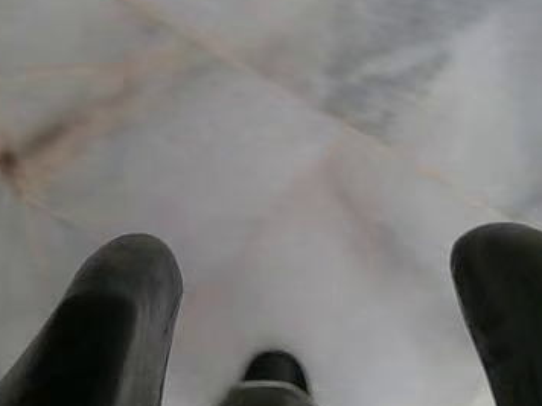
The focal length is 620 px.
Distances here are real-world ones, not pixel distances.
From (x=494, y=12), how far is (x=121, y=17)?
0.387 meters

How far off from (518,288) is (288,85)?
0.577m

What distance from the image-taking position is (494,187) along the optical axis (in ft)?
2.061

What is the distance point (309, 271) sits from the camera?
0.625m

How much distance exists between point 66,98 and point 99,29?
8.3 cm

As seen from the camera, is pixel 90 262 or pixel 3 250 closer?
pixel 90 262

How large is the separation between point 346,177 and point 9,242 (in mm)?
361

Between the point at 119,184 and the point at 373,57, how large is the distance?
29.4cm

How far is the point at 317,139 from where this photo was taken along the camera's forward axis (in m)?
0.639

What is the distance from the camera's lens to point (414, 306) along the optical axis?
619mm

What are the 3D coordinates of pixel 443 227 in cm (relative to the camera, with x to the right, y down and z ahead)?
(17.0, 2.4, 62.6)

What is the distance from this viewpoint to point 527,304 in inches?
3.21

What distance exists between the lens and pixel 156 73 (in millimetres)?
652

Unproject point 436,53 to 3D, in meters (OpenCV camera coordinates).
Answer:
(0.166, -0.151, 0.643)

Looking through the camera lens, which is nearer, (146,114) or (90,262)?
(90,262)

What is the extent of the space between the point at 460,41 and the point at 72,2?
1.355 ft

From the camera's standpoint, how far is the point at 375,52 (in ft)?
2.118

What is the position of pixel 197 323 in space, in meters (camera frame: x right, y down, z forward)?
(-0.076, 0.123, 0.623)

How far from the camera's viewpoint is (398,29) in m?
0.647

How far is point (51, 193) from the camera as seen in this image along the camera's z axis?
2.105 feet

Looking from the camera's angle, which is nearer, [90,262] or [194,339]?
[90,262]
